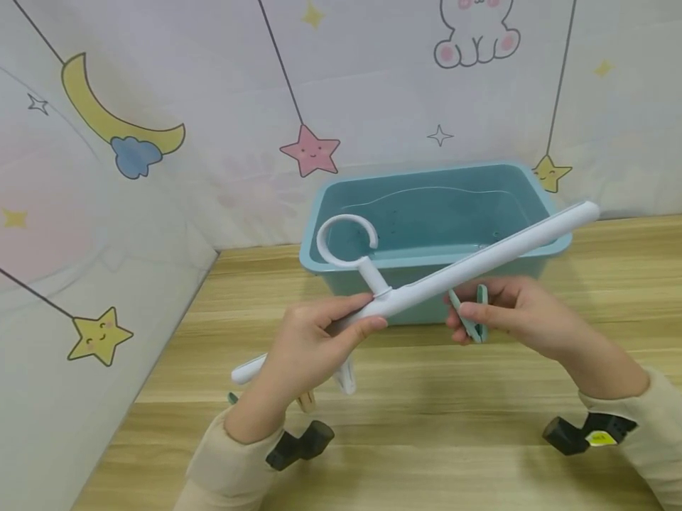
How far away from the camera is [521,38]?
44.3cm

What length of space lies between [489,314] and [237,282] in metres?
0.512

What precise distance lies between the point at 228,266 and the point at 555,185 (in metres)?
0.648

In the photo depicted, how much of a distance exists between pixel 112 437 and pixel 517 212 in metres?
0.677

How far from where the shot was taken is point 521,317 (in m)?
0.275

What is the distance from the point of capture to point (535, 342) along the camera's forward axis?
27.7 centimetres

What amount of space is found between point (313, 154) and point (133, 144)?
28.5 cm

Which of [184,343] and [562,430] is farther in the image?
[184,343]

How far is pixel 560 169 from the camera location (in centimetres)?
57.2

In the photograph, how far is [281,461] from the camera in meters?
0.302

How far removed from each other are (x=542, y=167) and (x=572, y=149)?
0.169 ft

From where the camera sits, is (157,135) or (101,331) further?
(157,135)

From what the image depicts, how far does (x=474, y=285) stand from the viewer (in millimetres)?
306

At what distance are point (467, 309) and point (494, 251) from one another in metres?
0.059

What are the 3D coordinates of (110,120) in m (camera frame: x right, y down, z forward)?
(-0.349, -0.229, 0.568)

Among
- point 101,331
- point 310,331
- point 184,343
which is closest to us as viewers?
point 310,331

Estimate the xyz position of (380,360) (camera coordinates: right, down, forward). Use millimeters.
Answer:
(57, 165, 489)

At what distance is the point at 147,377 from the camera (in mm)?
557

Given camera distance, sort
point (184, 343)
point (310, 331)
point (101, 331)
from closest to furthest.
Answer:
point (310, 331) < point (101, 331) < point (184, 343)

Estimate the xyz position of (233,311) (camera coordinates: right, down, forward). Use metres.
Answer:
(-0.185, 0.108, 0.623)

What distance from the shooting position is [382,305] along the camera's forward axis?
0.307 meters

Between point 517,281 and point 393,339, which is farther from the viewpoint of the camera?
point 393,339

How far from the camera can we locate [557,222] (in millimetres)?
258
